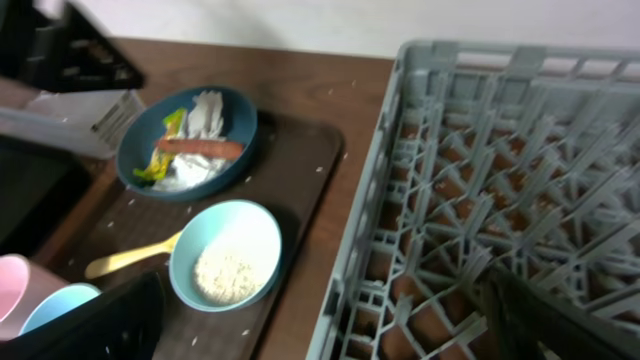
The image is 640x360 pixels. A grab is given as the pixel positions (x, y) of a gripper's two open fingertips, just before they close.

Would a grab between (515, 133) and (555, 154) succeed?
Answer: Yes

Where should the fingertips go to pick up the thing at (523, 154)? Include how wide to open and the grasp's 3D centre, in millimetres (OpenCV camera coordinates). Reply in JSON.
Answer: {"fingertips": [[517, 139], [549, 152]], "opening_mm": 36, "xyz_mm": [254, -39, 378]}

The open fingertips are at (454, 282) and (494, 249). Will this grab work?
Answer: Yes

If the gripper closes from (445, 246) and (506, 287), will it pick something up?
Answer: Yes

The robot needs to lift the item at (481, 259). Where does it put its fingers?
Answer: [[452, 242], [498, 289]]

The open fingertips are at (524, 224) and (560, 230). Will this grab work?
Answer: Yes

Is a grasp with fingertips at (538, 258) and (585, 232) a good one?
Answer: No

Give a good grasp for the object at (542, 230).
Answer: [[516, 234], [566, 217]]

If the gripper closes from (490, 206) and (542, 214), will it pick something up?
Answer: No

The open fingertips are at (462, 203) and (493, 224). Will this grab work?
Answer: Yes

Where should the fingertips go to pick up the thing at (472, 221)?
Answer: [[463, 201], [493, 225]]

